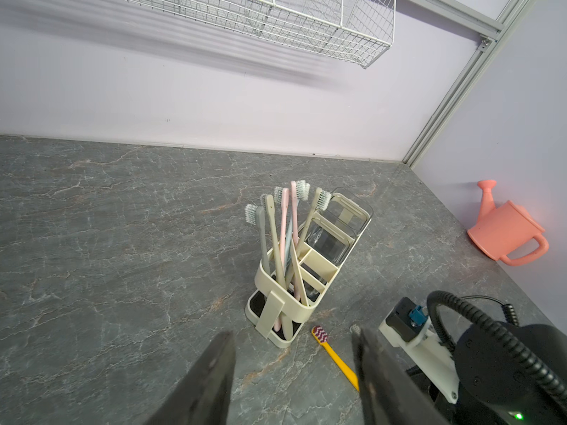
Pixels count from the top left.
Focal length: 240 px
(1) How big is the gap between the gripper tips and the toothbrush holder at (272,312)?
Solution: approx. 202 mm
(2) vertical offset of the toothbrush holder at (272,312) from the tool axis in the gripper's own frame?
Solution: down 144 mm
